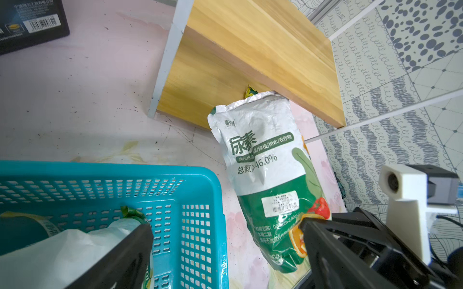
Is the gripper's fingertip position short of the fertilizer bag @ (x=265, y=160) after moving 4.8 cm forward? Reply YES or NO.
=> YES
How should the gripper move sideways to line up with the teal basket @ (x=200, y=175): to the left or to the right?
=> left
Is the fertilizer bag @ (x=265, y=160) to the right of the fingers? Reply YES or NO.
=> YES
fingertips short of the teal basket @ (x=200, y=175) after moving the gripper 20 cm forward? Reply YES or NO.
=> NO
